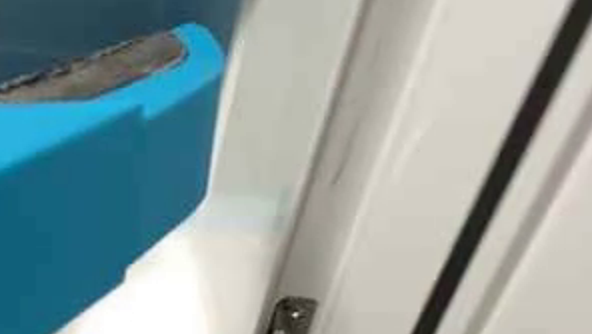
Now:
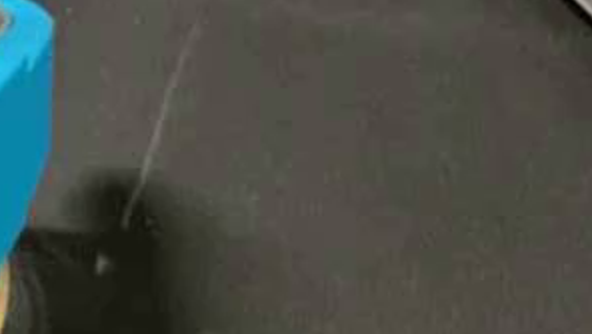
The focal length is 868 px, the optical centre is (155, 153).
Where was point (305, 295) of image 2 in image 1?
out of view
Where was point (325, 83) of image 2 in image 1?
out of view
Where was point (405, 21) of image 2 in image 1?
out of view
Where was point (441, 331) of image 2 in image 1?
out of view
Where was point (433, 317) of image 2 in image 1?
out of view
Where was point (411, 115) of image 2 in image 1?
out of view
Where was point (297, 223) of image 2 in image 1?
out of view
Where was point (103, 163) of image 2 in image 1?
out of view
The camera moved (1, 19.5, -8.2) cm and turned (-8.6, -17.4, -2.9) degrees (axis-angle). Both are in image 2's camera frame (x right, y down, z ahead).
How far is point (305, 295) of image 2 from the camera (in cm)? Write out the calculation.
Match in image 1: out of view, so can't triangulate
Estimated depth ≈ 20.4 cm
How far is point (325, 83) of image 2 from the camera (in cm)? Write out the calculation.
Match in image 1: out of view, so can't triangulate
Estimated depth ≈ 25.5 cm
